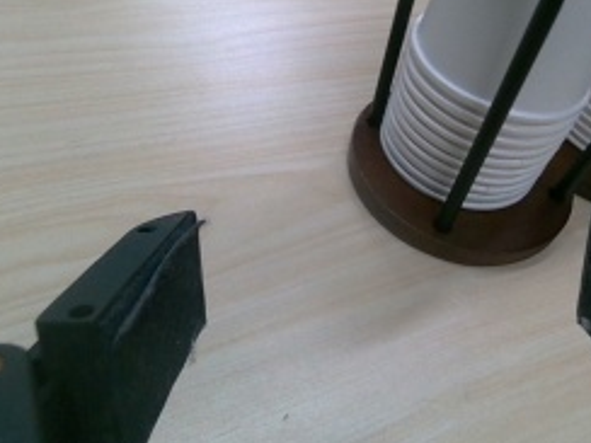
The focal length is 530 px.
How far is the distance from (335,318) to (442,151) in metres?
0.077

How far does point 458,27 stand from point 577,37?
0.127ft

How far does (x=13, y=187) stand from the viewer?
0.215m

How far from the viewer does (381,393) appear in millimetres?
179

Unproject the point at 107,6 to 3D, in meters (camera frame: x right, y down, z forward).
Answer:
(-0.104, -0.120, 0.299)

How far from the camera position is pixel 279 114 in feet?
0.852

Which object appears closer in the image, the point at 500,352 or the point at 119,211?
the point at 500,352

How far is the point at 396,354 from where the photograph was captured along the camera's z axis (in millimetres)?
188

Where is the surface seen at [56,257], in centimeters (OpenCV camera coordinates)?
(-8.5, 1.3, 19.8)

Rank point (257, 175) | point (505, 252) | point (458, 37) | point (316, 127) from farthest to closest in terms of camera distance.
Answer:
point (316, 127), point (257, 175), point (505, 252), point (458, 37)

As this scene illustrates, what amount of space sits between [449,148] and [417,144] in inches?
0.57

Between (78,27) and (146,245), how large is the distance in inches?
9.44

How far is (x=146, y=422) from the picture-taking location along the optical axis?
79 millimetres

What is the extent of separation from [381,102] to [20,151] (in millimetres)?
154

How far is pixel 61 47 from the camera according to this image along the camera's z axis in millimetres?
271

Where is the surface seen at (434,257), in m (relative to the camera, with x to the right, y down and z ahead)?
(0.059, 0.015, 0.217)

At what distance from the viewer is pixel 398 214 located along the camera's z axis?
215 mm

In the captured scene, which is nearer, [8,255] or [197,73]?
[8,255]

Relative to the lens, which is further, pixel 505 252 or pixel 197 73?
pixel 197 73

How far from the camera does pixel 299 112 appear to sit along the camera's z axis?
10.37 inches

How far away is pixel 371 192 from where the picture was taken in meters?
0.222

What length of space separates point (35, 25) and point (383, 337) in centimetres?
23.7

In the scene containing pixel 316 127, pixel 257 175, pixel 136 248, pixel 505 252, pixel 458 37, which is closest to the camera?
pixel 136 248
